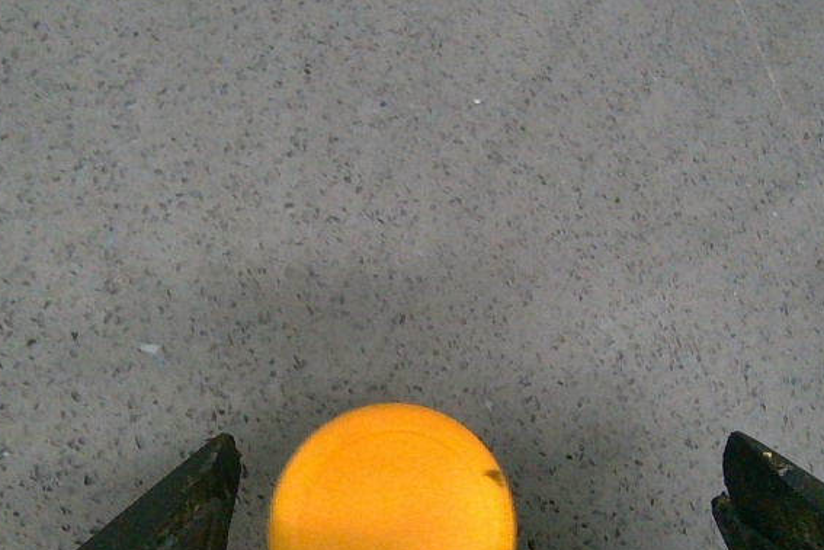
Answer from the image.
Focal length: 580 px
Input: Give the lateral move that would center the gripper on the yellow mushroom-capped button @ (393, 533).
Output: left 1.3 centimeters
